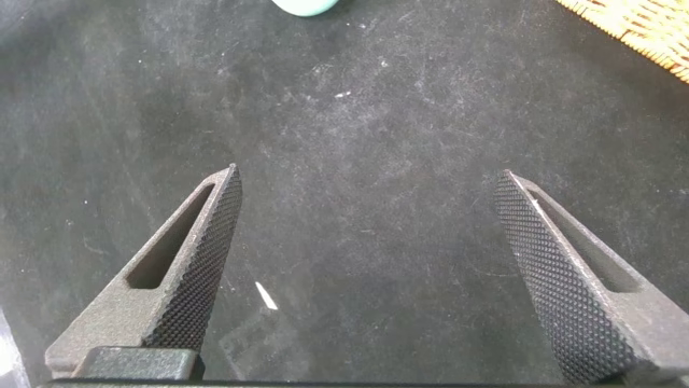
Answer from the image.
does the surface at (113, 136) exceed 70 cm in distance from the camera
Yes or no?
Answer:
No
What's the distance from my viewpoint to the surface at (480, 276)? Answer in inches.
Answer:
7.8 in
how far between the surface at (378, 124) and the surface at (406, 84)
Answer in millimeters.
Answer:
34 mm
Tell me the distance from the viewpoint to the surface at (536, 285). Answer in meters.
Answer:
0.098 m
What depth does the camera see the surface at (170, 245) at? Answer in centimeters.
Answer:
10.0 cm
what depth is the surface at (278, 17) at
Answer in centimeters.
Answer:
27.9 cm
